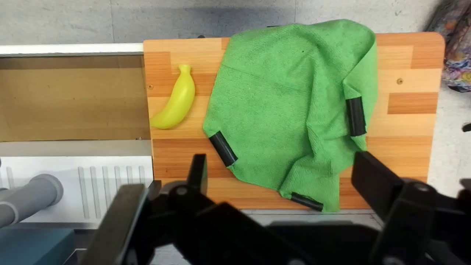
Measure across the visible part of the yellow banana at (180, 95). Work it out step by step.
Actual size ≈ 8.2 cm
Edge pixels: (162, 129), (191, 75)
Size in pixels = √((191 - 162)² + (129 - 75)²) = 61 px
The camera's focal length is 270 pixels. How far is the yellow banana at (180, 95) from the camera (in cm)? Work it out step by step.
Distance from the camera = focal length × actual size / size in pixels = 270 × 8.2 / 61 = 36.3 cm
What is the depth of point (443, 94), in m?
0.91
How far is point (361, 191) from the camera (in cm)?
15.2
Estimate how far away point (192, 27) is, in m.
0.89
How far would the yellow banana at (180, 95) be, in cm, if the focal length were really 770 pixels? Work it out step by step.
Distance from the camera = focal length × actual size / size in pixels = 770 × 8.2 / 61 = 103.5 cm
